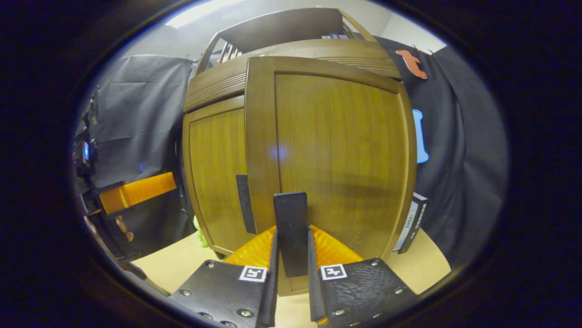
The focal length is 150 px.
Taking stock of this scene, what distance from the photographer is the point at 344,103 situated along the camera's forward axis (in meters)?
0.153

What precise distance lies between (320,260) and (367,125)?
171 millimetres

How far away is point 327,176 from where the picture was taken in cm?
16.1

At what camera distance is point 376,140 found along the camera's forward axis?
0.523ft

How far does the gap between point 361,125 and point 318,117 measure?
2.19 inches

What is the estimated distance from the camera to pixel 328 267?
2.72 inches

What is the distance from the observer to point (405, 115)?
0.152 meters

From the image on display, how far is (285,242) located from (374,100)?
22.3cm

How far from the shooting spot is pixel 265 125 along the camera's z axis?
149 millimetres

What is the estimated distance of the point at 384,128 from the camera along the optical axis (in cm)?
15.8

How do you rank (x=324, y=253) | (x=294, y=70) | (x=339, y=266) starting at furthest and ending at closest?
(x=294, y=70)
(x=324, y=253)
(x=339, y=266)

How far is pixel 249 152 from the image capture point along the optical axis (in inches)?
5.85

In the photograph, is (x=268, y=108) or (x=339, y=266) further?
(x=268, y=108)

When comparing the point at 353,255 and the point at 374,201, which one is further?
the point at 374,201

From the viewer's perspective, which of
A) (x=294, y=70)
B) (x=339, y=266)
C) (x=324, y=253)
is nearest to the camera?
(x=339, y=266)

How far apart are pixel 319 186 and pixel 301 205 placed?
39 millimetres

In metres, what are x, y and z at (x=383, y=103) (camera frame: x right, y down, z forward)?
(0.125, -0.099, 0.153)

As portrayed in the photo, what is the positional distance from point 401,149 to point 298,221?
0.174 meters

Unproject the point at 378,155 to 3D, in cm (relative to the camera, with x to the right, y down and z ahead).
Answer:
(11.0, -1.7, 16.1)

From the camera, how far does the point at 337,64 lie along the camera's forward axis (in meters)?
0.142

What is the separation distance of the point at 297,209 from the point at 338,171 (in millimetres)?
61

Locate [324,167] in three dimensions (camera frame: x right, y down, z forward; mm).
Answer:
(37, 0, 161)

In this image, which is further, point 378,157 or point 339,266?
point 378,157
